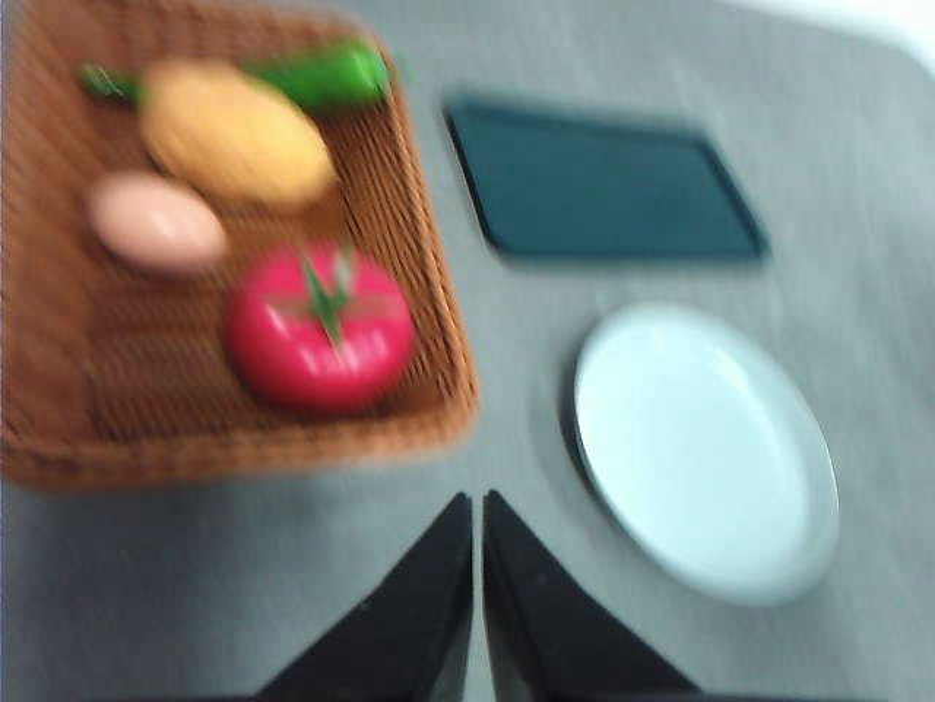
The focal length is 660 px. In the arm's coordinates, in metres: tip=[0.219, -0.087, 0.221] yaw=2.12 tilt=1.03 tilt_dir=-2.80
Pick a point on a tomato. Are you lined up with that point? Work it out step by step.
Tomato: pixel (320, 325)
Where the gripper would land if it went straight down: (322, 698)
Error right in the image ≈ -0.031 m
Error up in the image ≈ 0.126 m
Image right, in the arm's axes = (cos(yaw), sin(yaw)) = (cos(2.12), sin(2.12)) = (-0.522, 0.853)
Image up, in the arm's axes = (-sin(yaw), cos(yaw)) = (-0.853, -0.522)
Move = error right * image right + error up * image up = -0.031 * (-0.522, 0.853) + 0.126 * (-0.853, -0.522) = (-0.091, -0.092) m
New position = tip + move = (0.219, -0.087) + (-0.091, -0.092) = (0.128, -0.179) m
Length of the move = sqrt((-0.091)^2 + (-0.092)^2) = 0.129 m
Lined up (within 0.02 m)? 0.129 >= 0.02, so no
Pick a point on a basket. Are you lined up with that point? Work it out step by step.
Basket: pixel (431, 313)
Where the gripper would land if it went straight down: (322, 698)
Error right in the image ≈ 0.021 m
Error up in the image ≈ 0.161 m
Image right, in the arm's axes = (cos(yaw), sin(yaw)) = (cos(2.12), sin(2.12)) = (-0.522, 0.853)
Image up, in the arm's axes = (-sin(yaw), cos(yaw)) = (-0.853, -0.522)
Move = error right * image right + error up * image up = 0.021 * (-0.522, 0.853) + 0.161 * (-0.853, -0.522) = (-0.148, -0.066) m
New position = tip + move = (0.219, -0.087) + (-0.148, -0.066) = (0.071, -0.153) m
Length of the move = sqrt((-0.148)^2 + (-0.066)^2) = 0.162 m
Lined up (within 0.02 m)? 0.162 >= 0.02, so no
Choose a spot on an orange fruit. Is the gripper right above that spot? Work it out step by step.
Orange fruit: pixel (234, 130)
Where the gripper would land if it went straight down: (322, 698)
Error right in the image ≈ -0.088 m
Error up in the image ≈ 0.233 m
Image right, in the arm's axes = (cos(yaw), sin(yaw)) = (cos(2.12), sin(2.12)) = (-0.522, 0.853)
Image up, in the arm's axes = (-sin(yaw), cos(yaw)) = (-0.853, -0.522)
Move = error right * image right + error up * image up = -0.088 * (-0.522, 0.853) + 0.233 * (-0.853, -0.522) = (-0.153, -0.197) m
New position = tip + move = (0.219, -0.087) + (-0.153, -0.197) = (0.066, -0.284) m
Length of the move = sqrt((-0.153)^2 + (-0.197)^2) = 0.249 m
Lined up (within 0.02 m)? 0.249 >= 0.02, so no
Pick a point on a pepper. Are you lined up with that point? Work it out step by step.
Pepper: pixel (326, 75)
Where the gripper would land if it went straight down: (322, 698)
Error right in the image ≈ -0.052 m
Error up in the image ≈ 0.300 m
Image right, in the arm's axes = (cos(yaw), sin(yaw)) = (cos(2.12), sin(2.12)) = (-0.522, 0.853)
Image up, in the arm's axes = (-sin(yaw), cos(yaw)) = (-0.853, -0.522)
Move = error right * image right + error up * image up = -0.052 * (-0.522, 0.853) + 0.300 * (-0.853, -0.522) = (-0.229, -0.201) m
New position = tip + move = (0.219, -0.087) + (-0.229, -0.201) = (-0.010, -0.288) m
Length of the move = sqrt((-0.229)^2 + (-0.201)^2) = 0.305 m
Lined up (within 0.02 m)? 0.305 >= 0.02, so no
